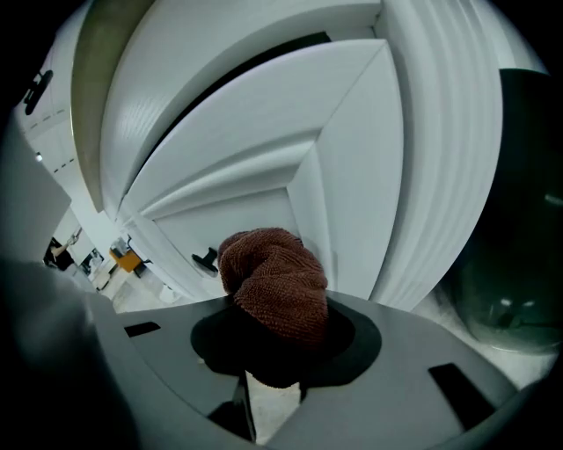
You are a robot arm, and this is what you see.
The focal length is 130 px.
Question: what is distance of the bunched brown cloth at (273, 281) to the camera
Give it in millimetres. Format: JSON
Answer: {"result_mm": 67}

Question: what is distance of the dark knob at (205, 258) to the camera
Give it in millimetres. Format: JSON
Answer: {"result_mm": 119}

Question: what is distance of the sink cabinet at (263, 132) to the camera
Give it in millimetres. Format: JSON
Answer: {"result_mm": 43}

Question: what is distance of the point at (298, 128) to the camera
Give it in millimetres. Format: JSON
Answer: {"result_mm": 40}

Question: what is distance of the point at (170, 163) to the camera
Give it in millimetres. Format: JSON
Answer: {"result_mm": 62}

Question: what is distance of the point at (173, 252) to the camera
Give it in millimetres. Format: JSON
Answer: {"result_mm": 160}

